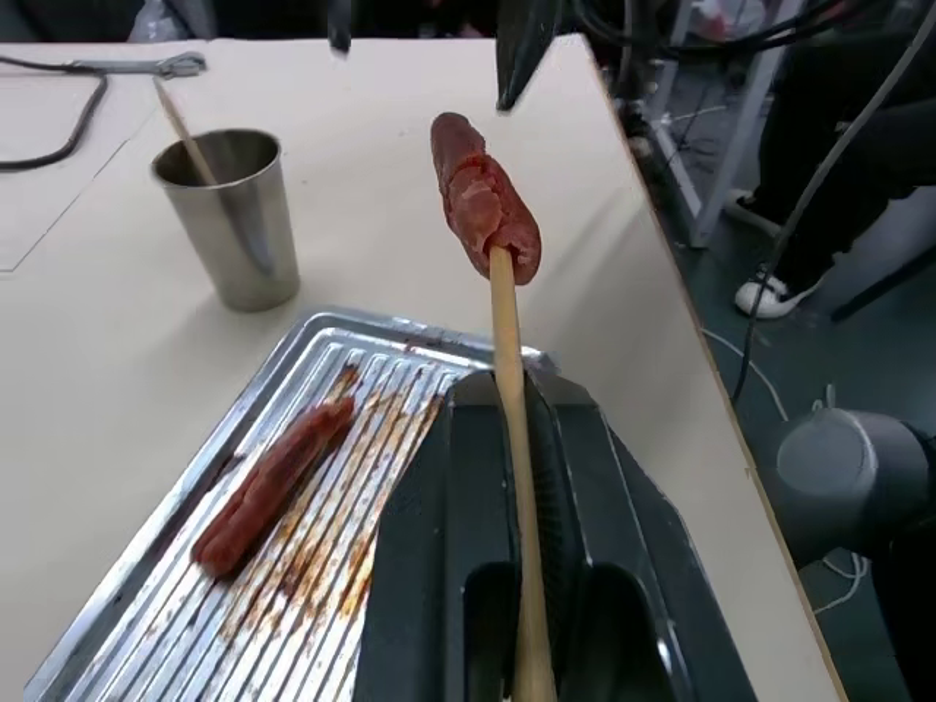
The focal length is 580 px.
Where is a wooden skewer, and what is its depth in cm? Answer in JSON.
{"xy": [531, 657], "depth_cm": 6.4}
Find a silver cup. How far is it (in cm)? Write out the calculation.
Position in the image: (236, 220)
Edge pixels: (212, 133), (238, 311)
Apparent span = sqrt((238 - 212)**2 + (311 - 133)**2) = 180 px
True span ~ 9.7 cm
Distance = focal length * true span / apparent span = 580 * 9.7 / 180 = 31.3 cm
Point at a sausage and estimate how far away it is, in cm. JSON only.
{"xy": [486, 211], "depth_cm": 12.8}
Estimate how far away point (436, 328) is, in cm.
31.2
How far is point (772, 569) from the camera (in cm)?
22.6
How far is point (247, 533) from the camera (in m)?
0.223
